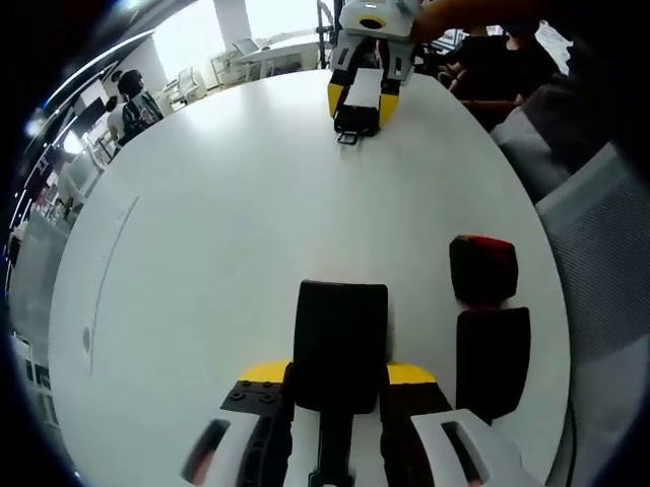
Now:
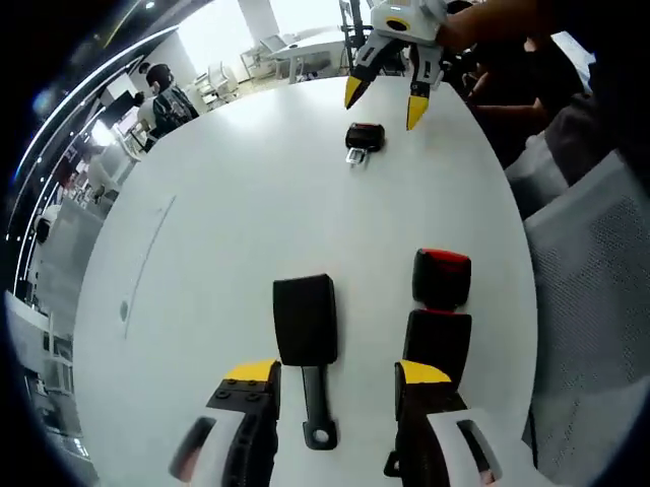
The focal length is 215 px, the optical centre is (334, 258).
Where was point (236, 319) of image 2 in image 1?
[223, 357]
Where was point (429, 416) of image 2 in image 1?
on the gripper
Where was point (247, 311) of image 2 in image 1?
[238, 346]
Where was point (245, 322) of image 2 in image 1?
[237, 360]
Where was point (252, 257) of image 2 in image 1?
[236, 269]
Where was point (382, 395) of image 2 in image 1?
hidden
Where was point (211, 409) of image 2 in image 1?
on the gripper
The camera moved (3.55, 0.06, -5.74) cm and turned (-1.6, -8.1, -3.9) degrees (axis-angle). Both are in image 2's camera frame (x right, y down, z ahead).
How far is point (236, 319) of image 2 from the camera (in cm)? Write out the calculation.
In image 1: (223, 357)
Lens distortion: too large to triangulate
Depth by eye ~ 20.2 cm
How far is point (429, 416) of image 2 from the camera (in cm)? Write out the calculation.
In image 1: it moves with the camera, so can't triangulate
Depth by eye ~ 5.4 cm
